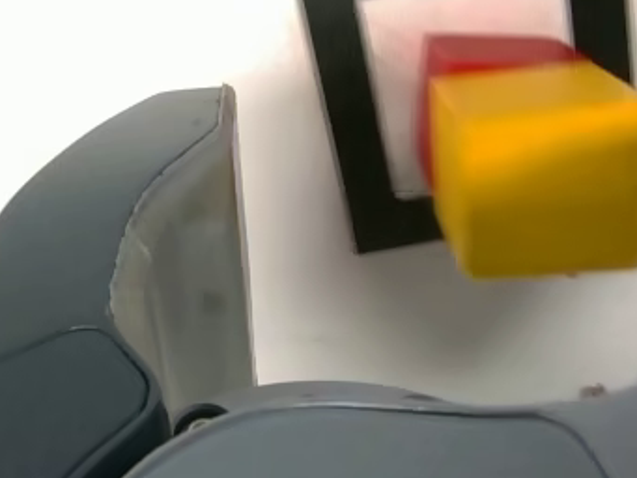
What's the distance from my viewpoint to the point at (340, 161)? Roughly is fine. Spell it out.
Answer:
twenty-five centimetres
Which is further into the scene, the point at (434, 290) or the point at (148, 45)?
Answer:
the point at (434, 290)
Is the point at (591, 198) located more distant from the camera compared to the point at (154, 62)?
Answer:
nope
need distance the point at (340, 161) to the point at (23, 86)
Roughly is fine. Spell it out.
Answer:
eleven centimetres
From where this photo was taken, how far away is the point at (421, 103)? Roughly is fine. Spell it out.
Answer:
twenty-four centimetres
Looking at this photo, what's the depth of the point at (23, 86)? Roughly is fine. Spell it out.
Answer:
twenty-three centimetres
